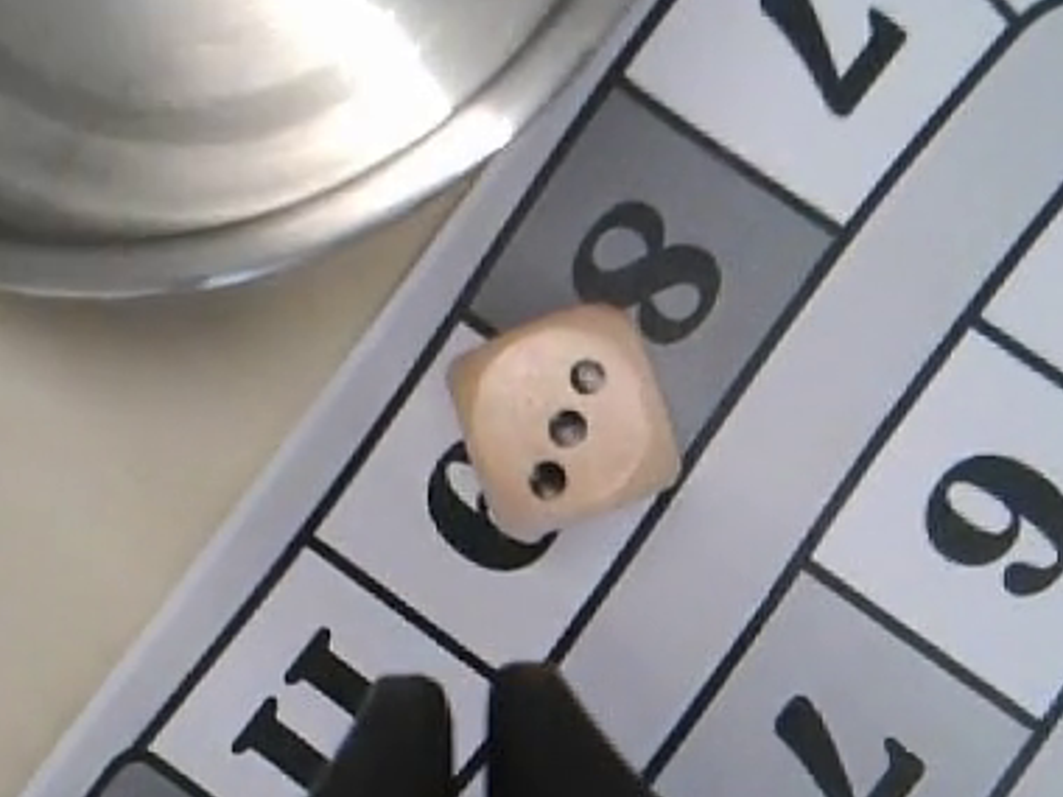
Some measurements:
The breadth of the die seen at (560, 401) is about 0.029 m.
